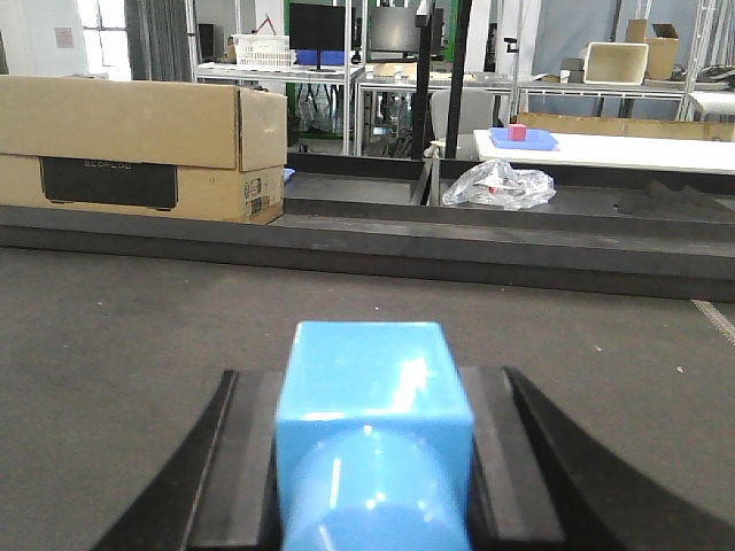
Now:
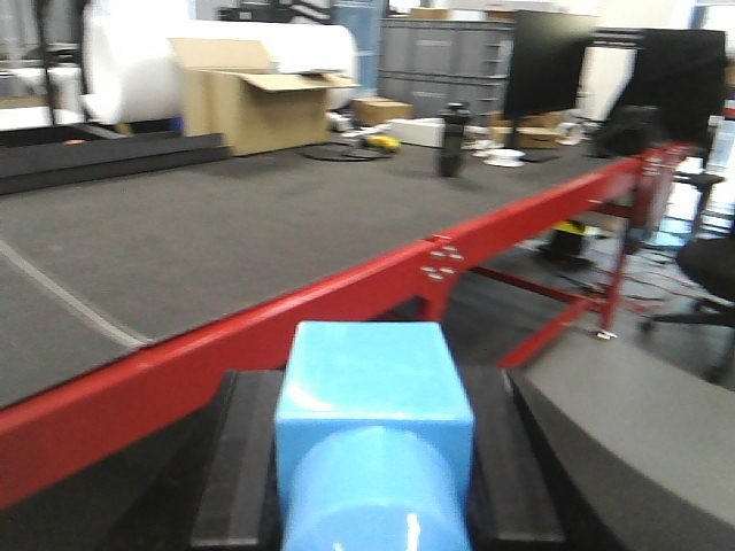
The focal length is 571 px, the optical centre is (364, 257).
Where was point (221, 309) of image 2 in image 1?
hidden
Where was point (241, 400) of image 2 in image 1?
on the gripper
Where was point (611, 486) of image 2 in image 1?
on the gripper
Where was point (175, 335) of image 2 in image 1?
hidden
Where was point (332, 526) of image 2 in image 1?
moved
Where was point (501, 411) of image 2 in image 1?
on the gripper
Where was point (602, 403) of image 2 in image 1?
out of view
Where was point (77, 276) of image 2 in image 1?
[275, 297]
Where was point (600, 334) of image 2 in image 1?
out of view
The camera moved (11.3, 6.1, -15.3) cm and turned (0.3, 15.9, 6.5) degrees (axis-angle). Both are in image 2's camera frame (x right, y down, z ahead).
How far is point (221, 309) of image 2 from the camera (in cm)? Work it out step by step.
In image 1: hidden, so can't triangulate
Depth: about 83.8 cm
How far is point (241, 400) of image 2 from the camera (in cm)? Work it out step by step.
In image 1: it moves with the camera, so can't triangulate
Depth: about 10.8 cm
